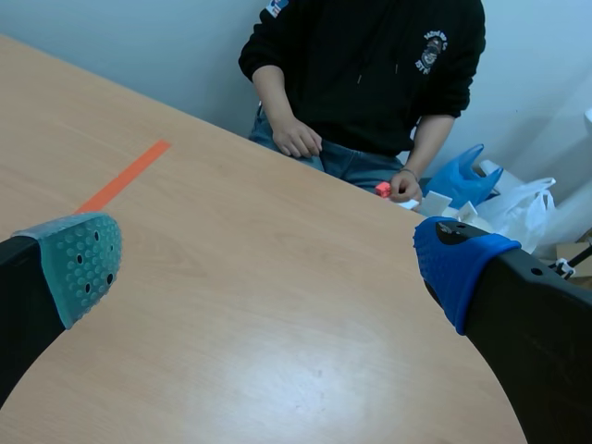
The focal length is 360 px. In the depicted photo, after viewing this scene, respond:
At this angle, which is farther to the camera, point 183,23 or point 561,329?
point 183,23

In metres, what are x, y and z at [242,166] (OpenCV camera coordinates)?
(-0.093, -0.084, 0.575)

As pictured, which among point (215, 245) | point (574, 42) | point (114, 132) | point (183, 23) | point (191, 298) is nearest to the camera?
point (191, 298)

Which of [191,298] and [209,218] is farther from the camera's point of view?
[209,218]

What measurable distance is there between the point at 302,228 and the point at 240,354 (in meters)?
0.207

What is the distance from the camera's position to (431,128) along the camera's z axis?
36.79 inches

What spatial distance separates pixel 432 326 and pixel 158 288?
1.112 feet

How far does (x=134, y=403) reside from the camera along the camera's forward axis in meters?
0.311

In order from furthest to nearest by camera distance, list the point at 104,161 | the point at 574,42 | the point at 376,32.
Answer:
the point at 574,42, the point at 376,32, the point at 104,161

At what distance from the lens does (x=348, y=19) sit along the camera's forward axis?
763 mm

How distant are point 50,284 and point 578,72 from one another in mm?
2344

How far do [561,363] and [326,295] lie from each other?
388 millimetres

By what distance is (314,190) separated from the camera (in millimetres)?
590

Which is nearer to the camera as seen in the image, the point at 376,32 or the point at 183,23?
the point at 376,32

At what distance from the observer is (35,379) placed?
0.988 ft

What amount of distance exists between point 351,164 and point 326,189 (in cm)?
35.2

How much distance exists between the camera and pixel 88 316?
1.142ft

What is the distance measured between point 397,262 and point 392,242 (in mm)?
38

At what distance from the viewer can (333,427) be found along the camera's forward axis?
34.6 cm

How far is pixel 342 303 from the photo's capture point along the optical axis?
45.0cm

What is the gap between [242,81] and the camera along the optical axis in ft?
3.481

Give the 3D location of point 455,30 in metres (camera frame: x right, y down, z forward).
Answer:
(0.337, -0.415, 0.785)

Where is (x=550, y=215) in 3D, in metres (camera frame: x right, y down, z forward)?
(1.104, -0.022, 1.586)
